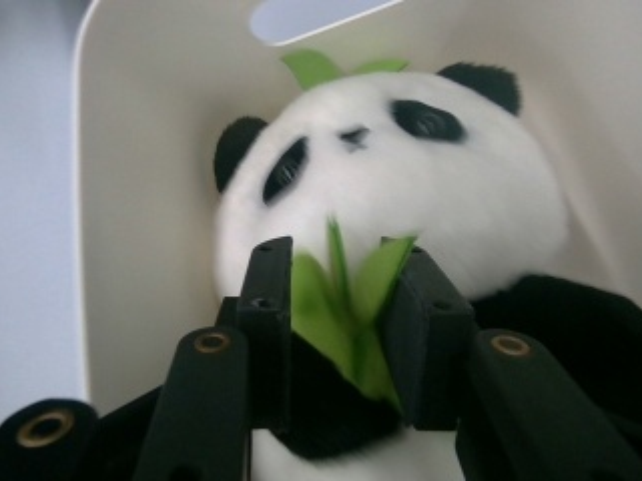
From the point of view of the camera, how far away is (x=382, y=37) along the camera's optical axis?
0.20 m

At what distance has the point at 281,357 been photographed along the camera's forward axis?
0.244ft

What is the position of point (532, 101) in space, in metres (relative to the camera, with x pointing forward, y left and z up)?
(0.238, -0.112, 0.074)

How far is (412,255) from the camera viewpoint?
95 millimetres

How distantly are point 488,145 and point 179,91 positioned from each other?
121 mm

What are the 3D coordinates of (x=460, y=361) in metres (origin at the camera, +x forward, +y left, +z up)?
(0.074, -0.023, -0.020)

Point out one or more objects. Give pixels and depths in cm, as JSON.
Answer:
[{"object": "green felt leaves", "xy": [350, 301], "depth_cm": 9.9}]

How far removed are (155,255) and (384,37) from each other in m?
0.14

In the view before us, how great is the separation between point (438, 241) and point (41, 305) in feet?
0.95

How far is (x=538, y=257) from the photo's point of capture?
0.482ft

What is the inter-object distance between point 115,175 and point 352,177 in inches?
3.11

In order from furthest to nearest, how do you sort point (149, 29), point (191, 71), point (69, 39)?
point (69, 39)
point (191, 71)
point (149, 29)

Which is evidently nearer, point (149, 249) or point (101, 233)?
point (101, 233)

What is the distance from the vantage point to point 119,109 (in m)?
0.15

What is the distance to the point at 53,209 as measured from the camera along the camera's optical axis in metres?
0.31

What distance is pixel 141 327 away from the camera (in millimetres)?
137

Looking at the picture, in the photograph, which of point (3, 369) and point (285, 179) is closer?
point (285, 179)

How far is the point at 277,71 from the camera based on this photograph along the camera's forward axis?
201 millimetres
